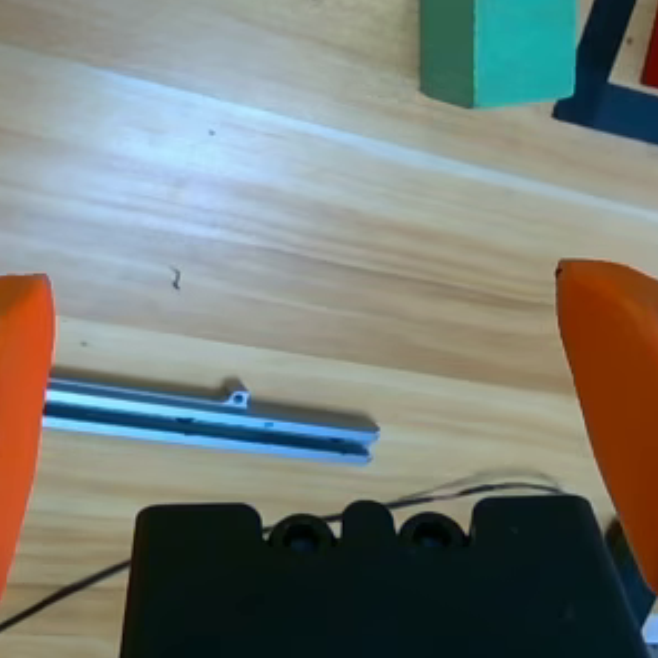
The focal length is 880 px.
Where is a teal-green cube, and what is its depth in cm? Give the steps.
Pixel: (494, 43)
Endpoints: (421, 45), (574, 45)
Apparent size = 574 − 421 = 153 px
Actual size ≈ 5.4 cm
Depth = focal length × actual size / apparent size = 880 × 5.4 / 153 = 31.1 cm
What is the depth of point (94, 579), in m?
0.362
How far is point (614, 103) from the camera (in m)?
0.364
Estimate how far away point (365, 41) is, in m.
0.326
